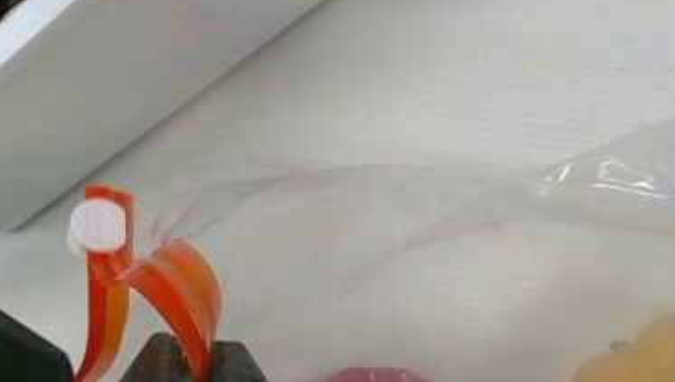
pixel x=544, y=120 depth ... 383 mm.
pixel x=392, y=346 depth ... 379 mm.
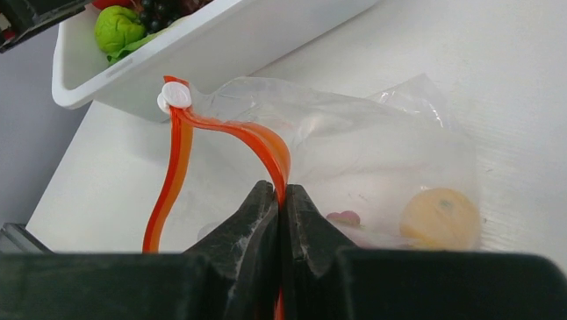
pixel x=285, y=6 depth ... 397 mm.
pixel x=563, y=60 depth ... 347 mm.
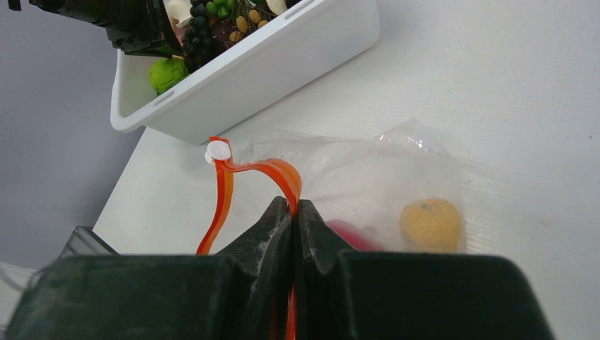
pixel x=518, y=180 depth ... 315 mm.
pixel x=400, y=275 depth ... 33 mm.
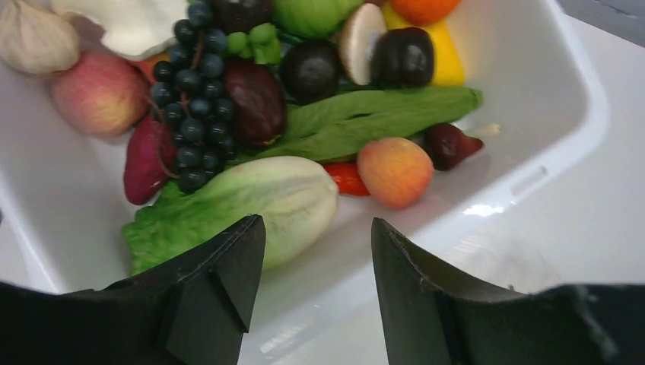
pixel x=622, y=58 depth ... 476 mm.
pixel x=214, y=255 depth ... 95 mm.
